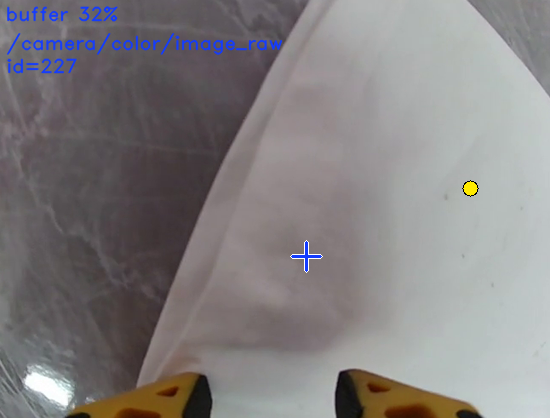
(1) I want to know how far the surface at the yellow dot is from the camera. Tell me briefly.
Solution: Maybe 11.8 centimetres.
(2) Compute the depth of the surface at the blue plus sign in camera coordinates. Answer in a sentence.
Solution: The camera is 9.9 centimetres from the surface at the blue plus sign.
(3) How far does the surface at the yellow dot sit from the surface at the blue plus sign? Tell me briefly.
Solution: 7.0 centimetres
